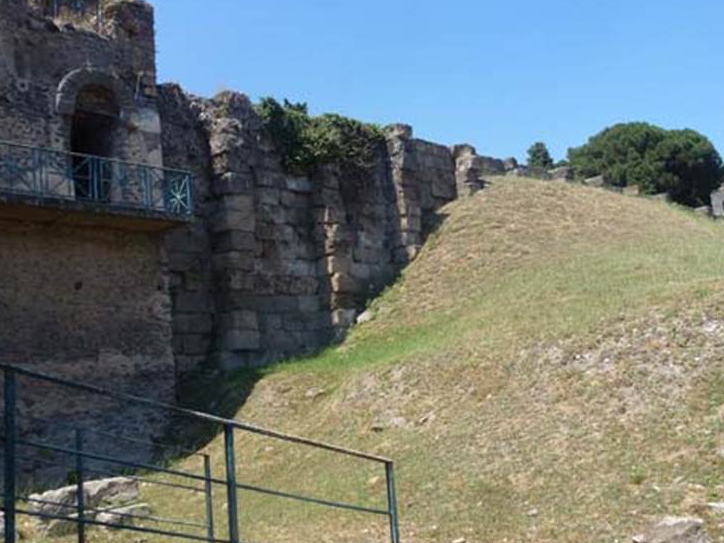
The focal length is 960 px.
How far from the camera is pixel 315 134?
19294 mm

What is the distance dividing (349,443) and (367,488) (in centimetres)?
177

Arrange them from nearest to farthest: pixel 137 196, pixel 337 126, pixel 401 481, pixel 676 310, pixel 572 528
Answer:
pixel 572 528 < pixel 401 481 < pixel 676 310 < pixel 137 196 < pixel 337 126

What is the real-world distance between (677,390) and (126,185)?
29.7 ft

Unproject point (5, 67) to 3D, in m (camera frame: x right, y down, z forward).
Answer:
(-5.50, -3.15, 14.85)

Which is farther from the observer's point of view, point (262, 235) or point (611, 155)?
point (611, 155)

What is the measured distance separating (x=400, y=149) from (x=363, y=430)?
9314 millimetres

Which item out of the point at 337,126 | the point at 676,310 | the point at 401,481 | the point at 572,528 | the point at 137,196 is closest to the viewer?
the point at 572,528

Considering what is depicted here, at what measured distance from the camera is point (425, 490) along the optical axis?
10.6 meters

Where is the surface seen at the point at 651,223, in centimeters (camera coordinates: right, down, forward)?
(714, -119, 2376)

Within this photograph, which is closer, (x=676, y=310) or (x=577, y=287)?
(x=676, y=310)

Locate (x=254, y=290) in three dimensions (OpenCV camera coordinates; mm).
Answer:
(-1952, 344, 17528)

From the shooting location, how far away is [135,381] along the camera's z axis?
1521 centimetres

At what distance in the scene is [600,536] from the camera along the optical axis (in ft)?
29.4

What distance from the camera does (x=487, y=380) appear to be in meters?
13.0

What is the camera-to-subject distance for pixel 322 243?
62.0 ft

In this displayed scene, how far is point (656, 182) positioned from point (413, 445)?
137 ft

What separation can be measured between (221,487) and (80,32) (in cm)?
802

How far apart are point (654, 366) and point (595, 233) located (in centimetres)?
996

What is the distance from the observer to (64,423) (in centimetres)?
1416

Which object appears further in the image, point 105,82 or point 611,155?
point 611,155

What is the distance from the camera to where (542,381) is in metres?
12.4

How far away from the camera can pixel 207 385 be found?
53.3 ft
